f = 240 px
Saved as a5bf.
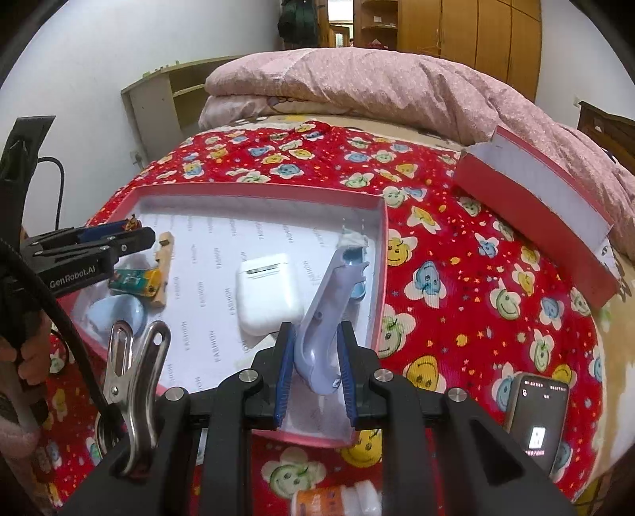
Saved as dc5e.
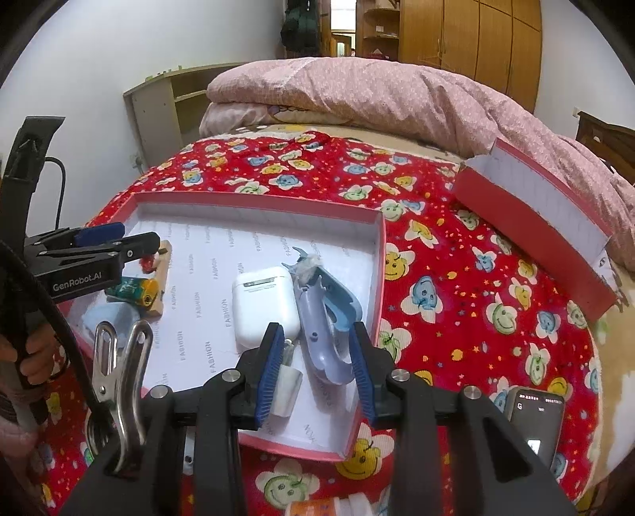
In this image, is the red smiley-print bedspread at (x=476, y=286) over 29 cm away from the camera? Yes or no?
no
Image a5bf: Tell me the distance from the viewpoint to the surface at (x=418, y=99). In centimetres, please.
45.1
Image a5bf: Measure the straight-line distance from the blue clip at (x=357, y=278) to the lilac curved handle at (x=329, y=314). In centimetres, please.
2.7
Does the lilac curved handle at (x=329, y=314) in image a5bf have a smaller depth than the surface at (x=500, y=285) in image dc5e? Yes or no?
yes
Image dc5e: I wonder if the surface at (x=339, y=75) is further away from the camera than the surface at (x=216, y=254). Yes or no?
yes
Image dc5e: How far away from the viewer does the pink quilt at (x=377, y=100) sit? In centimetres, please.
49.1
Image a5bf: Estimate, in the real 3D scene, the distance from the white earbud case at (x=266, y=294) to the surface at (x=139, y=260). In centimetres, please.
15.5
